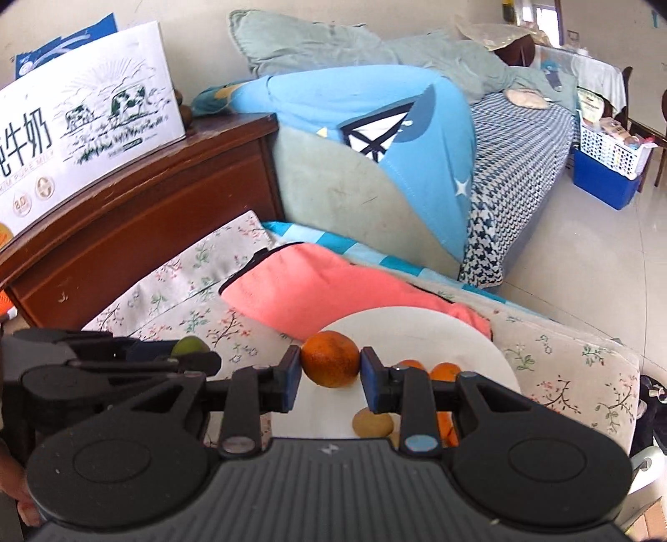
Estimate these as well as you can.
(1) What's the depth to the spot at pixel (594, 255)? Round it. Tell me briefly.
Solution: Maybe 81 cm.
(2) What's the range from the camera to the plate at (417, 334)? Round it. Tell me briefly.
Solution: 28 cm from the camera.
(3) For this image, determine the depth of the spot at pixel (357, 55). Round it. Tell me briefly.
Solution: Roughly 75 cm.
(4) From the camera, how far is the spot at pixel (112, 116)? Round it. Tell me briefly.
Solution: 30 cm or so.
